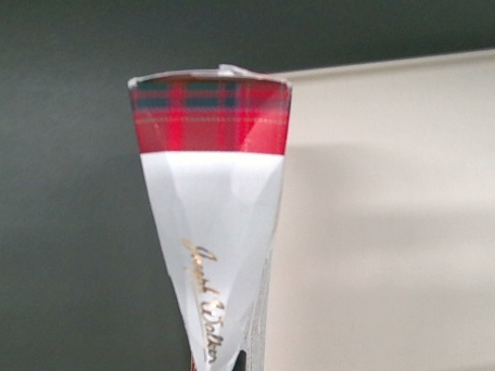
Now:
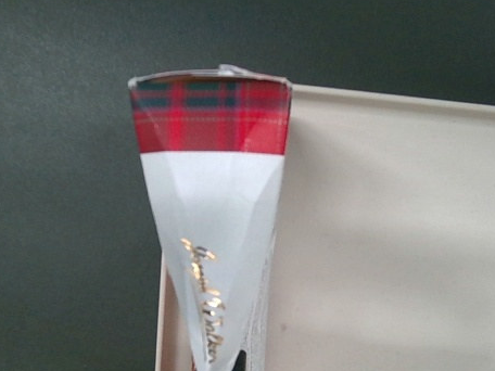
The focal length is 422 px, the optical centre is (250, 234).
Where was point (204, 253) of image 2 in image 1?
moved
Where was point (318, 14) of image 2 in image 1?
[239, 27]
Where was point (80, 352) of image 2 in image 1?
[129, 296]
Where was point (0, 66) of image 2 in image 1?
[33, 110]
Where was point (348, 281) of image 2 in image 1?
[303, 205]
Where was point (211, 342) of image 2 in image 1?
moved
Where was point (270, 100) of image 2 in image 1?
moved
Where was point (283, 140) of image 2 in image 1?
moved
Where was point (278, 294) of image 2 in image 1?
hidden
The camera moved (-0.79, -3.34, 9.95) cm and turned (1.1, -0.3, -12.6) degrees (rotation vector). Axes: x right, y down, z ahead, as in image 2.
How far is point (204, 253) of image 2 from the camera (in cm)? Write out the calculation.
In image 1: it moved, so can't triangulate
Estimated depth ≈ 11.7 cm
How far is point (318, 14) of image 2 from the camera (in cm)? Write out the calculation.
In image 1: (239, 27)
Lens distortion: small
Corrected for the turn = (239, 27) rotated by (-1.1, 0.3, 12.6) degrees = (285, 40)
Disparity in x = 285 − 318 = -33 px
Pixels from centre = 285 − 250 = 35 px
Depth = (focal length × move right − pixels from centre × move ahead) ÷ disparity = (422 × (-0.79) − 35 × 9.95) ÷ (-33) = (-333.38 − 348.25) ÷ (-33) = -681.63 ÷ (-33) = 20.7 cm
